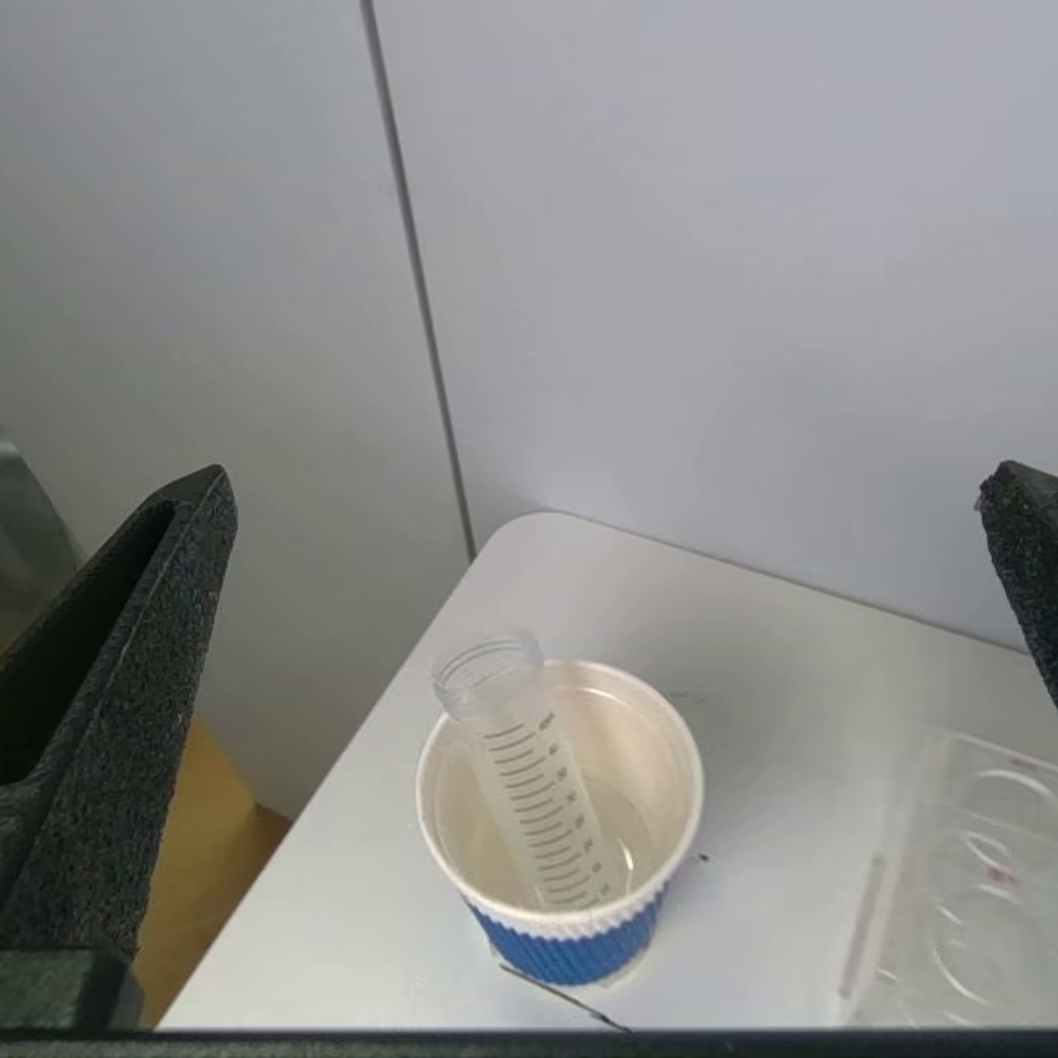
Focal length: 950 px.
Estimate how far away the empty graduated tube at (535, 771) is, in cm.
29.0
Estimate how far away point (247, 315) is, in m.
0.465
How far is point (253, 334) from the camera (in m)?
0.475
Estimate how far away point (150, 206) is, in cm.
43.7
